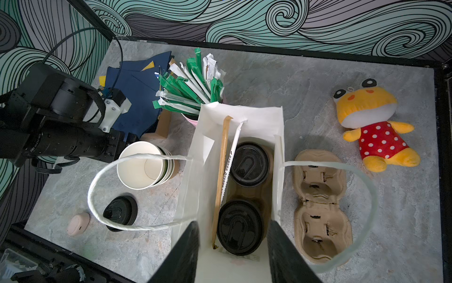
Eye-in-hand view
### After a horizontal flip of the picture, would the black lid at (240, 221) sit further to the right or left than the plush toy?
Right.

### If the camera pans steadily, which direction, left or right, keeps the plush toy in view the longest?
Right.

